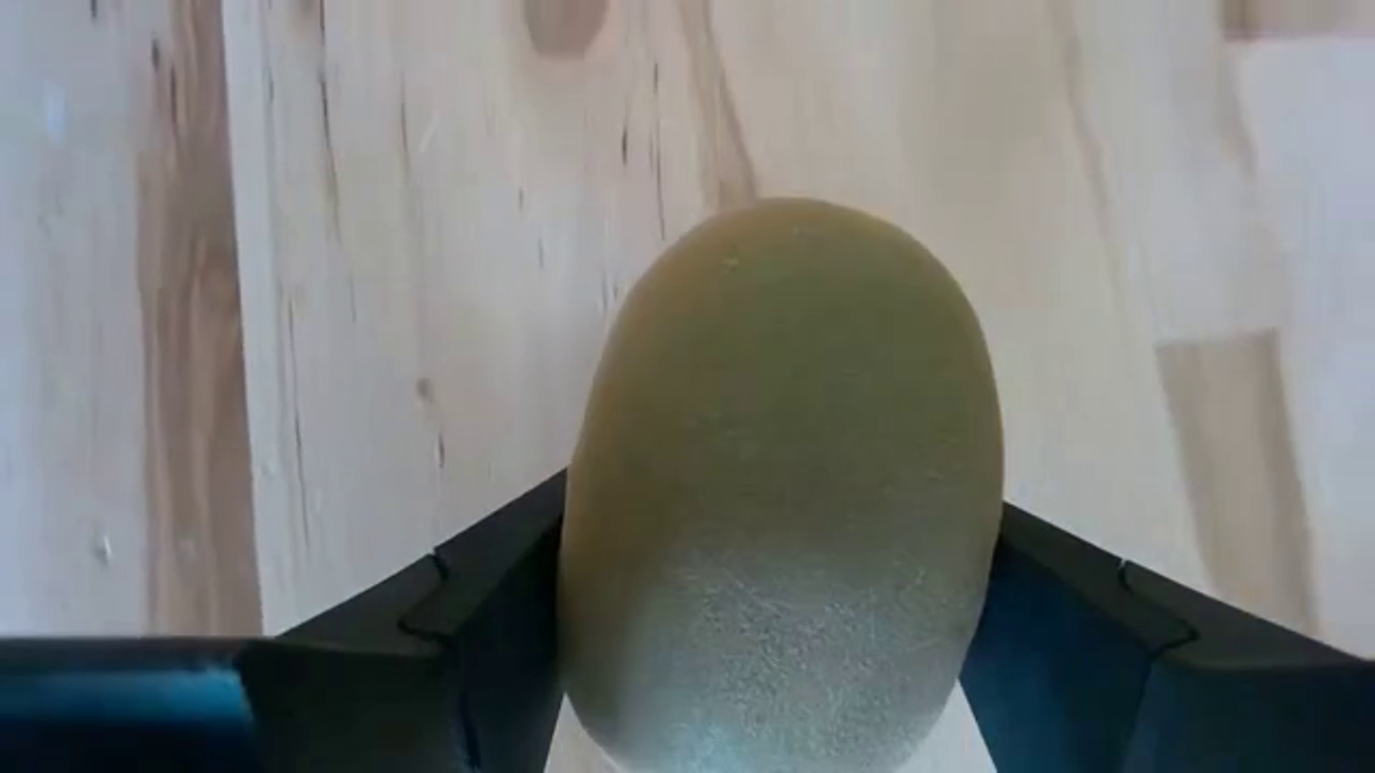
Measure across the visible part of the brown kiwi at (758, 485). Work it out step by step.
Physical span ≈ 4.8 cm
Endpoints: (568, 485), (1002, 485)
Apparent span = 1002 - 568 = 434 px
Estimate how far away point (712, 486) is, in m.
0.07
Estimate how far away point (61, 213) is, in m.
0.12
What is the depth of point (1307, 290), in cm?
15.9
